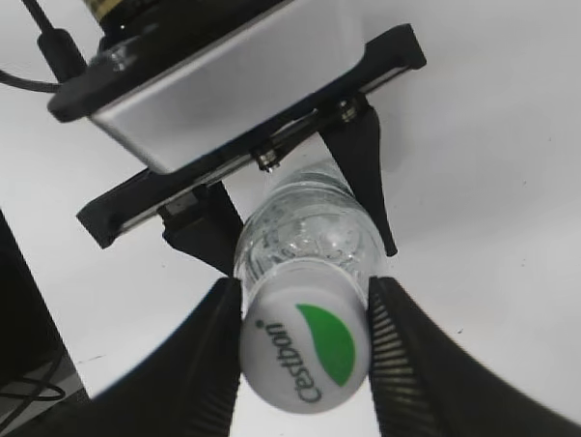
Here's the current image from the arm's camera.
Are the jaws nearer the bottle @ column 301, row 232 or the white cap @ column 305, row 354? The white cap.
